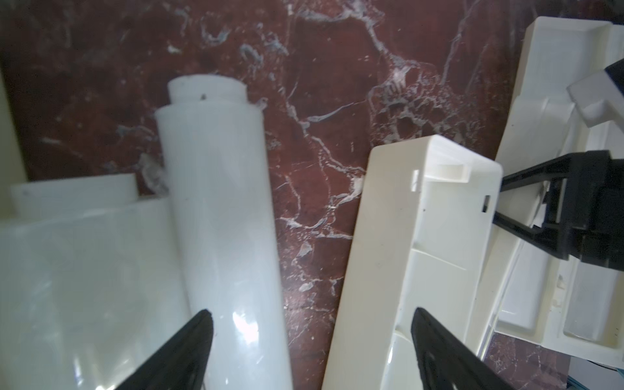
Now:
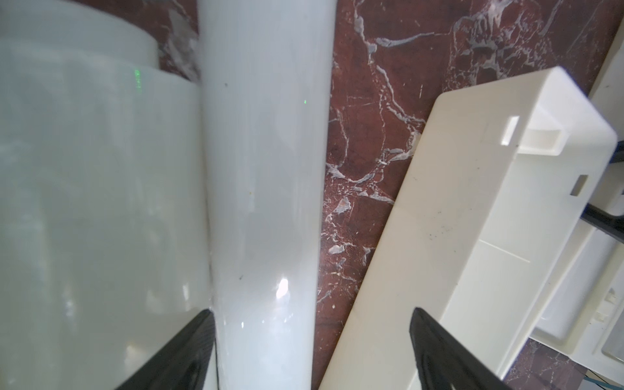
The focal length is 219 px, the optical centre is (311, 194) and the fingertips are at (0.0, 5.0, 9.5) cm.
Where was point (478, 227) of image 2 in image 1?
[406, 253]
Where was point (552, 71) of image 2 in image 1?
[432, 137]
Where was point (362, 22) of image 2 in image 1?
[293, 109]
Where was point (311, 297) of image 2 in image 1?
[280, 337]
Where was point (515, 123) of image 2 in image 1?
[417, 174]
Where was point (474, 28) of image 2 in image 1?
[385, 92]
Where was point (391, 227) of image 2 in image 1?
[352, 258]
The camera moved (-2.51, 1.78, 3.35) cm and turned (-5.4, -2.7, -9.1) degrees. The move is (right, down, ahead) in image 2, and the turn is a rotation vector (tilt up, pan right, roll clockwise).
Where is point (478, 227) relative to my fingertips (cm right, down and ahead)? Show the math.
In image 1: (406, 253)
Lens distortion: small
Corrected for the turn = (406, 253) rotated by (5.4, 2.7, 9.1) degrees = (407, 247)
Disparity in x = 407 - 478 = -71 px
Pixels from centre = 407 - 311 = 96 px
Depth = (focal length * move right - pixels from centre * move ahead) / disparity = (219 * (-2.51) - 96 * 3.35) / (-71) = (-549.69 - 321.6) / (-71) = -871.29 / (-71) = 12.3 cm
Right of the camera ~ 9.4 cm
Down from the camera ~ 1.7 cm
Offset = (right, down, depth) - fingertips = (9.4, 1.7, 12.3) - (0.0, 5.0, 9.5) = (9.4, -3.3, 2.8) cm
Would closing now pinch that exact spot? no
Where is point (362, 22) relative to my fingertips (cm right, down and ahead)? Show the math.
In image 1: (293, 109)
Lens distortion: small
Corrected for the turn = (293, 109) rotated by (5.4, 2.7, 9.1) degrees = (319, 83)
Disparity in y = 83 - 22 = 61 px
Pixels from centre = 83 - 194 = -111 px
Depth = (focal length * move down - pixels from centre * move ahead) / disparity = (219 * 1.78 - (-111) * 3.35) / 61 = (389.82 - (-371.85)) / 61 = 761.67 / 61 = 12.5 cm
Right of the camera ~ 2.9 cm
Down from the camera ~ -9.2 cm
Offset = (right, down, depth) - fingertips = (2.9, -9.2, 12.5) - (0.0, 5.0, 9.5) = (2.9, -14.2, 3.0) cm
Would closing now pinch that exact spot? no
